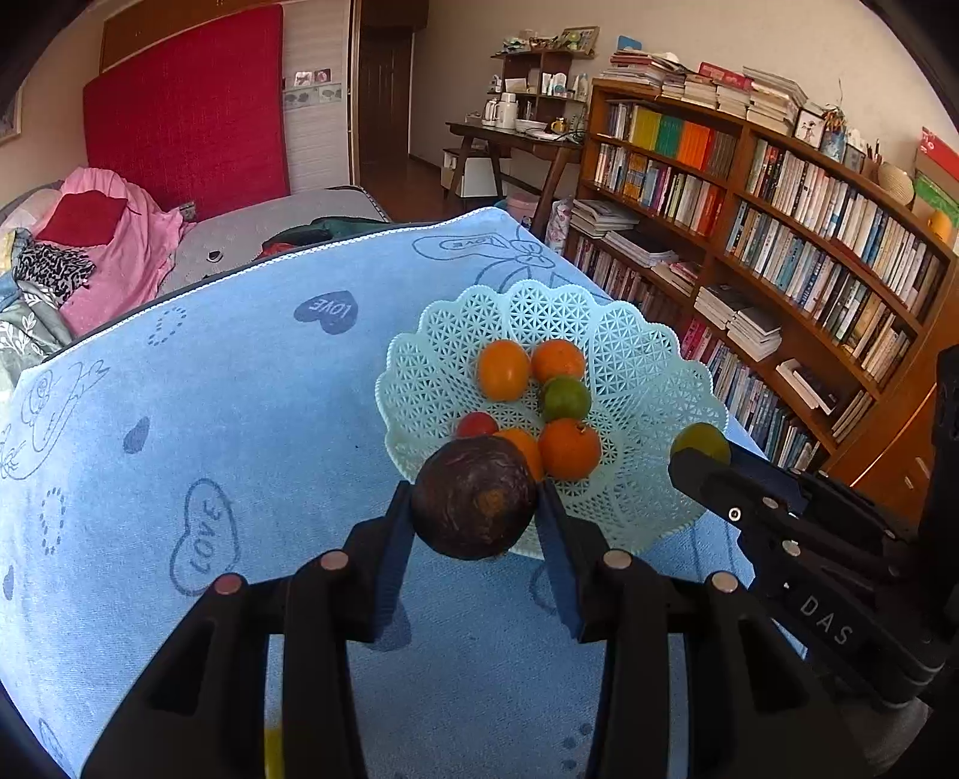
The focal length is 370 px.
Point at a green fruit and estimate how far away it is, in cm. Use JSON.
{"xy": [567, 398], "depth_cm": 22.9}
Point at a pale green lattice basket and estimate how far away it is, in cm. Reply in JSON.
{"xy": [635, 354], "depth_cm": 26.7}
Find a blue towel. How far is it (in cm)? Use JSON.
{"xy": [210, 419], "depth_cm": 23.2}
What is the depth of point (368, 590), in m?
0.070
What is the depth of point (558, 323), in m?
0.288
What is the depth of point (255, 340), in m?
0.295
